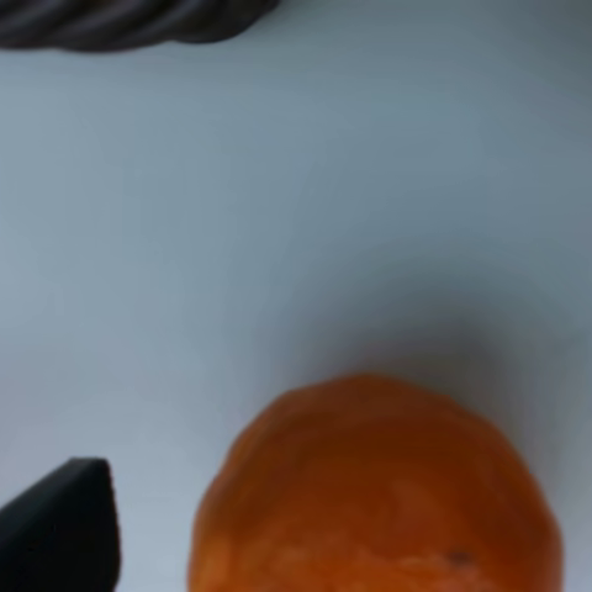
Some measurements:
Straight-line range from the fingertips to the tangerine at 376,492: 9 millimetres.
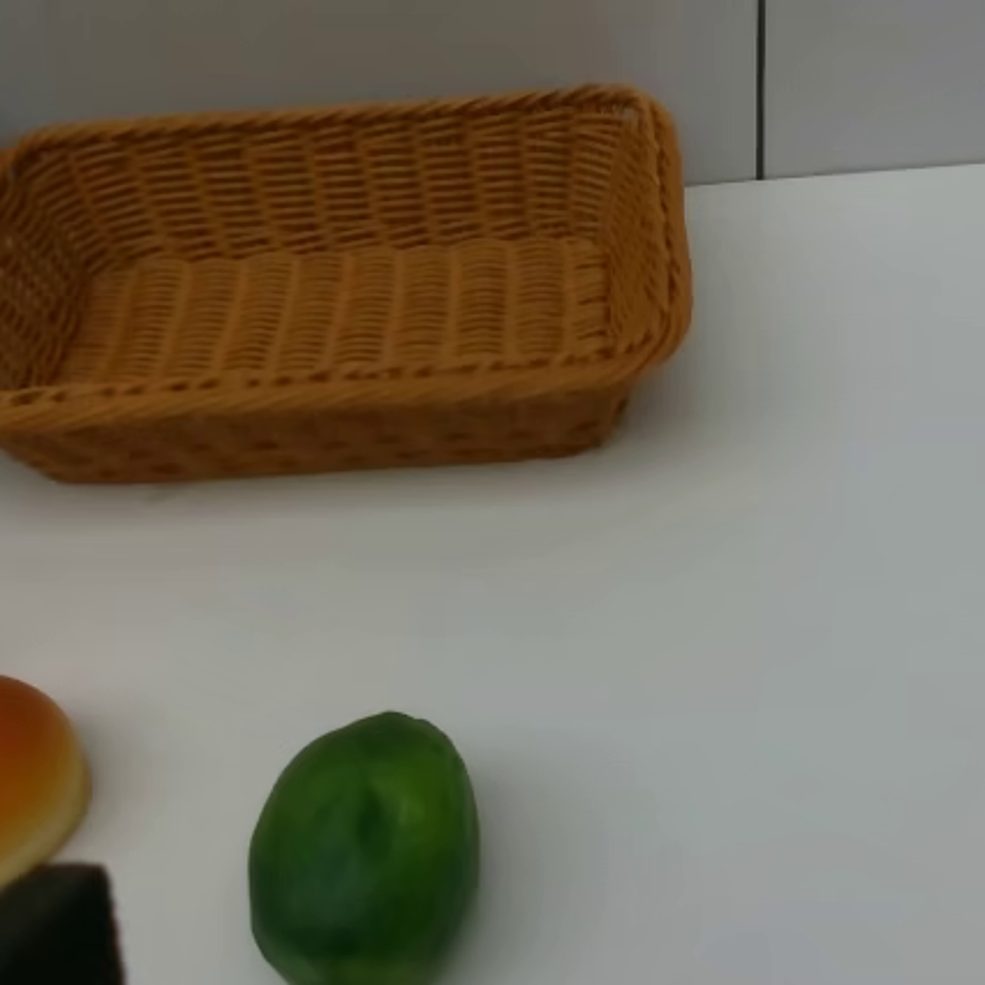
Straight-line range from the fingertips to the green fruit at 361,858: 268 millimetres.
